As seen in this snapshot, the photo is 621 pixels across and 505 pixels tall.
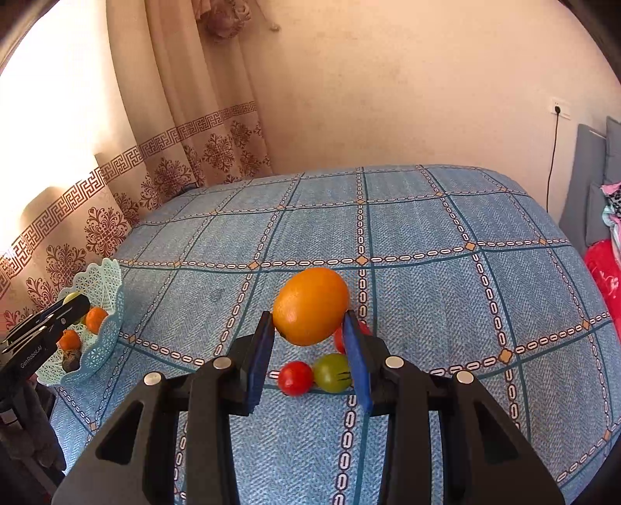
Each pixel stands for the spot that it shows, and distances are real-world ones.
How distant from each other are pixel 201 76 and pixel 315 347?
0.825 m

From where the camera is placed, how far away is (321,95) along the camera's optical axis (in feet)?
2.825

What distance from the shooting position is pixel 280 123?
3.223 feet

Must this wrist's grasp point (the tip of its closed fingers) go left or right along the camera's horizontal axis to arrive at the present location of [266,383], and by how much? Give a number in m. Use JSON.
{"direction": "left", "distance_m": 0.035}

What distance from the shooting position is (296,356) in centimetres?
18.7

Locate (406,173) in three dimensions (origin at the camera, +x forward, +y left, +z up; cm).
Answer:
(40.9, -18.8, 15.9)

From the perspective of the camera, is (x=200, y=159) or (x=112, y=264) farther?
(x=200, y=159)

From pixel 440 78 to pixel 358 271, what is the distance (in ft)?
3.278

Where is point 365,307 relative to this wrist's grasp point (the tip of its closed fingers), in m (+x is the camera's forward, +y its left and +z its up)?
(0.082, -0.051, -0.010)

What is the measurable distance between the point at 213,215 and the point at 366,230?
0.265m

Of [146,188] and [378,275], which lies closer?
[378,275]

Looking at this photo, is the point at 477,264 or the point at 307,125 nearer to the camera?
the point at 477,264

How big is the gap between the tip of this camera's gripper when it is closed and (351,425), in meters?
0.087

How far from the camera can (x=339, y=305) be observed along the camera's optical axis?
0.360 feet

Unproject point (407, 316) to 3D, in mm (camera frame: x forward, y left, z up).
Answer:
(193, -87, -53)

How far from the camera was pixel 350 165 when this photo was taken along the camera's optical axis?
104.0 cm

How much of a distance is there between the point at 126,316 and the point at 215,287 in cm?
14.7

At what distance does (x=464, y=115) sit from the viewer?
2.418 feet

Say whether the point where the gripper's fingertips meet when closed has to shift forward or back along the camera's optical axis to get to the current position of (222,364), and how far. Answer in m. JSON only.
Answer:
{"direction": "back", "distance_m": 0.058}

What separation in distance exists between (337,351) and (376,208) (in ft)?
0.708

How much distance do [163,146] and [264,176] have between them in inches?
24.65

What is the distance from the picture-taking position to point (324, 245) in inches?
11.24

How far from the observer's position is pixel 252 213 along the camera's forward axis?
37.8cm

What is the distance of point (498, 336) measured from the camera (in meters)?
0.145

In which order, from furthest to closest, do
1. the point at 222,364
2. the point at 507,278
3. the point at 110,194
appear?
the point at 110,194 → the point at 507,278 → the point at 222,364

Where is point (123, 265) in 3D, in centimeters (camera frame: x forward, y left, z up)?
(34.1, 33.7, -1.6)

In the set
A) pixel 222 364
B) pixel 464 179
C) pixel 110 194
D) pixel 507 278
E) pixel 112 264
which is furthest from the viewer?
pixel 110 194
